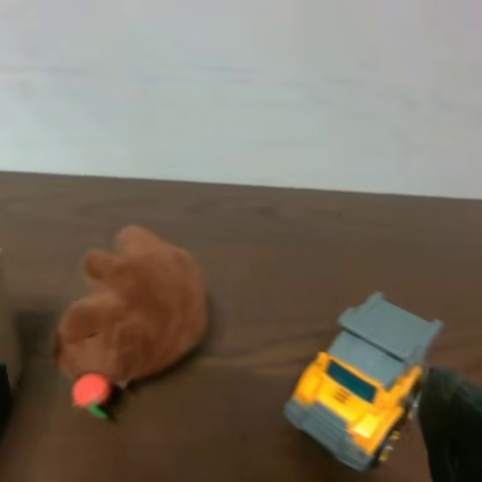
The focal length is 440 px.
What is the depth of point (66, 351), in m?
0.274
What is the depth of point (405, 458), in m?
0.269
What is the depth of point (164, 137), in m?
0.581
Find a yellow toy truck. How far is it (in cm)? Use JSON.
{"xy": [354, 400], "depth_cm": 24.9}
